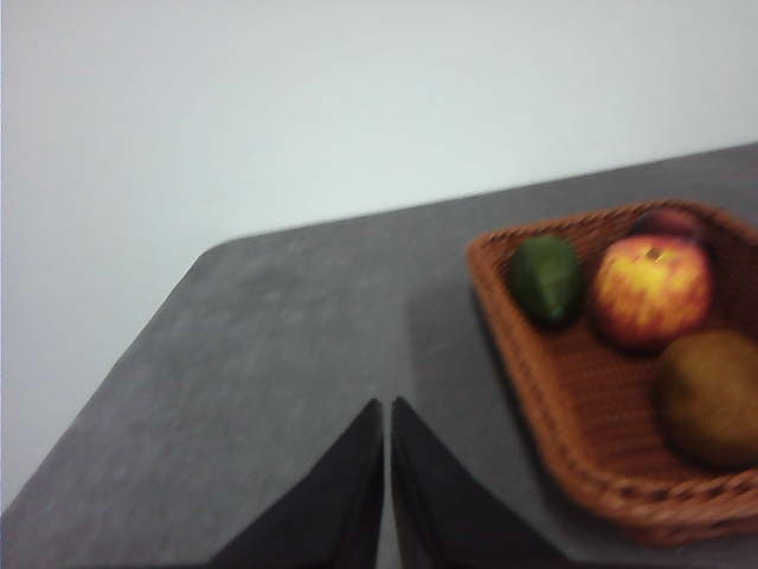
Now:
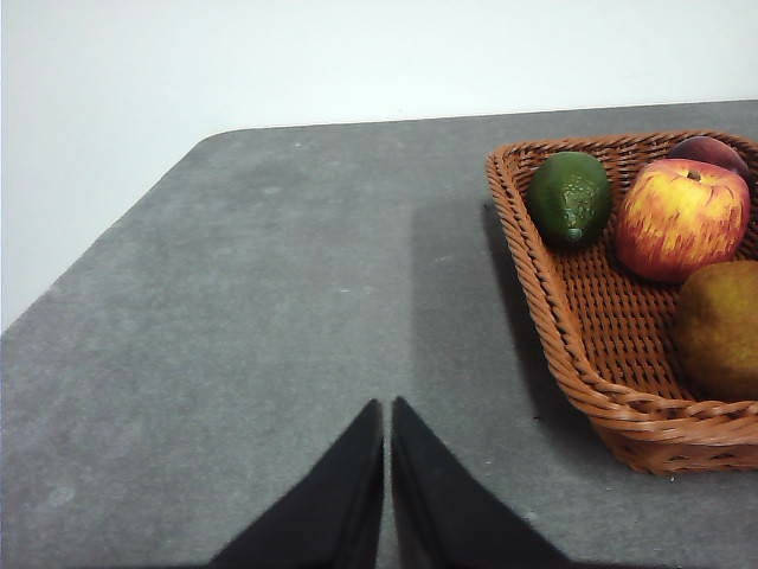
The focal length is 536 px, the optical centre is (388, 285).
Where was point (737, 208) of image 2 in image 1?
[699, 278]
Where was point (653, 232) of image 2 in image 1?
[625, 310]
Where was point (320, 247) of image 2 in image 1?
[323, 348]
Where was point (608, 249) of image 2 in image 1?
[589, 322]
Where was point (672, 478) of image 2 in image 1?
[678, 551]
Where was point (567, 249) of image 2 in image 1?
[552, 328]
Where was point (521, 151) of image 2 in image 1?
[497, 238]
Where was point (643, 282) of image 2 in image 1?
[625, 352]
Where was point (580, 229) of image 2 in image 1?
[561, 308]
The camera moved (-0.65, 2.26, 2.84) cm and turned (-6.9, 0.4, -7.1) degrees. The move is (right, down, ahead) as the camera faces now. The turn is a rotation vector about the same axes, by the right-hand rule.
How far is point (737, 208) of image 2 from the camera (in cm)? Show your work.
Same point in image 1: (699, 278)
Lens distortion: small
Corrected for the turn = (699, 278) rotated by (6.9, -0.4, 7.1) degrees = (698, 252)
Disparity in y = 252 - 208 = 44 px
Pixels from centre = 252 - 285 = -33 px
Depth = (focal length · move down - pixels from centre · move ahead) / disparity = (536 · 2.26 - (-33) · 2.84) / 44 = (1211.36 - (-93.72)) / 44 = 1305.08 / 44 = 29.7 cm
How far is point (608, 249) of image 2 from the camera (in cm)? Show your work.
Same point in image 1: (589, 322)
Lens distortion: small
Corrected for the turn = (589, 322) rotated by (6.9, -0.4, 7.1) degrees = (582, 282)
Disparity in y = 282 - 249 = 33 px
Pixels from centre = 282 - 285 = -3 px
Depth = (focal length · move down - pixels from centre · move ahead) / disparity = (536 · 2.26 - (-3) · 2.84) / 33 = (1211.36 - (-8.52)) / 33 = 1219.88 / 33 = 37.0 cm
